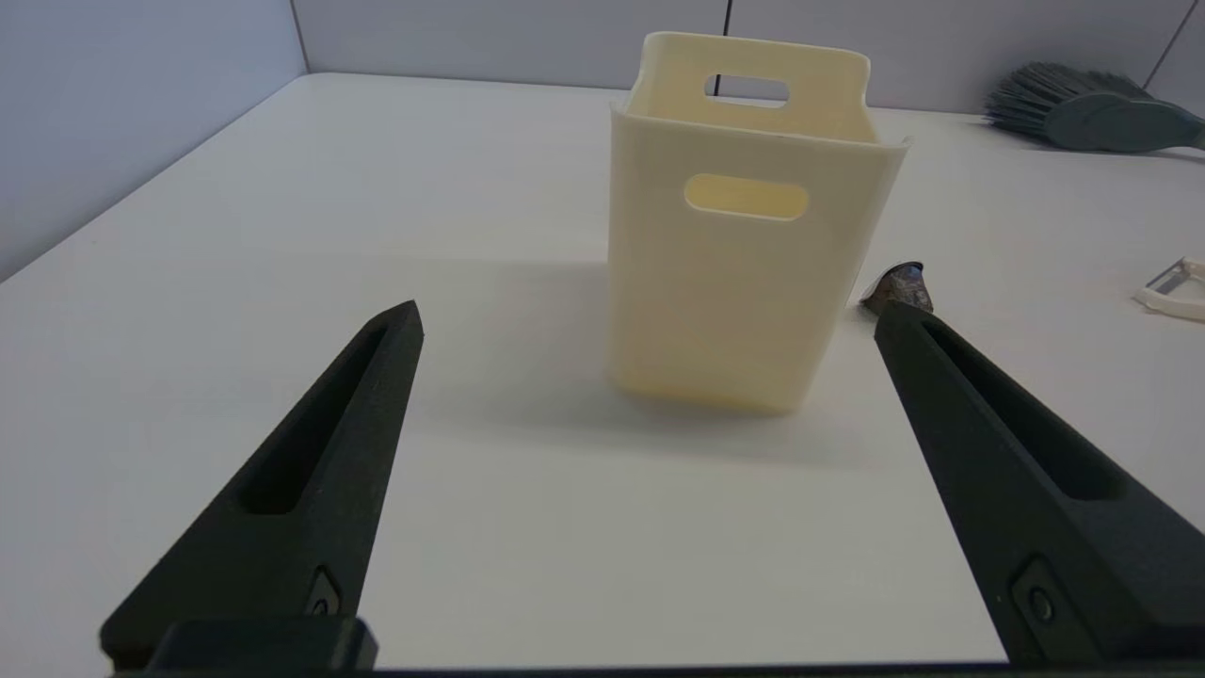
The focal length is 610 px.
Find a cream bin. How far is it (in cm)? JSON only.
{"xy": [748, 282], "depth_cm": 22.7}
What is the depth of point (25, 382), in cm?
25.9
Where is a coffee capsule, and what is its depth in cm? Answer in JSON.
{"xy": [901, 287], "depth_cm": 30.9}
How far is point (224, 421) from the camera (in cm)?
24.7
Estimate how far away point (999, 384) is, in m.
0.091
